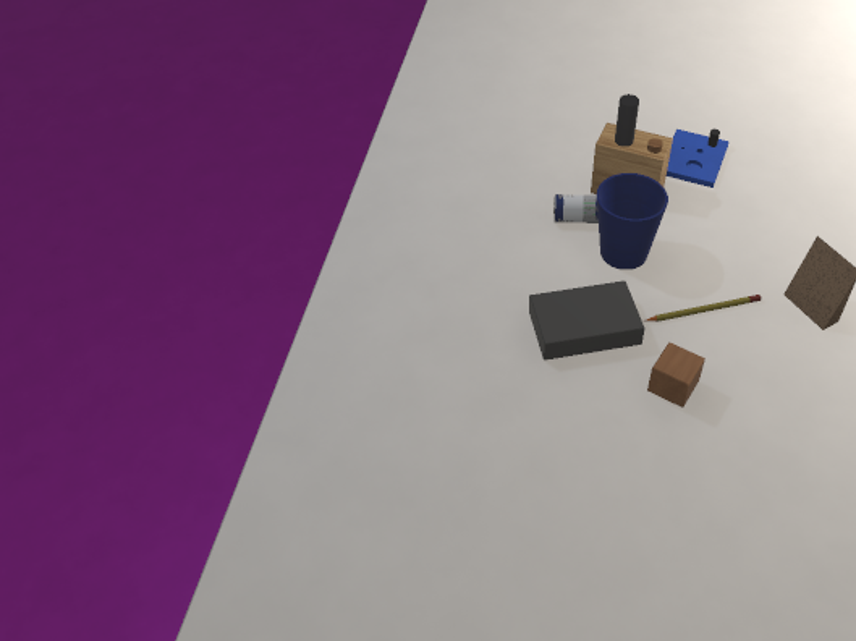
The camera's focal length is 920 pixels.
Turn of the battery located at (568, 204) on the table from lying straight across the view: 4 deg
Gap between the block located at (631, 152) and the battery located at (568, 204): 1 inch
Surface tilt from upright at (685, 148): 90 deg
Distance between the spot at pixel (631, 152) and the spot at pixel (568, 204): 4 inches
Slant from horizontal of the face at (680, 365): 0 deg
